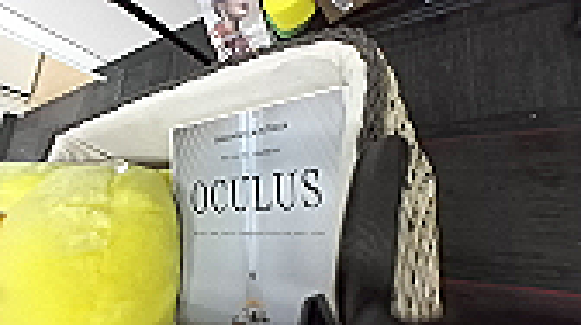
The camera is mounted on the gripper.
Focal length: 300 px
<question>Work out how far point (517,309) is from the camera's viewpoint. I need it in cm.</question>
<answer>59.5</answer>
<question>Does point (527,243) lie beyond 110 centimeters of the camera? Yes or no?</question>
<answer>no</answer>
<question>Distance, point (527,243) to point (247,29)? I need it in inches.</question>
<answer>32.3</answer>
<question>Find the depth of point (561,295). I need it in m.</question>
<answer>0.565</answer>
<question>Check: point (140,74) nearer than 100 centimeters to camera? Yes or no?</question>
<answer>no</answer>
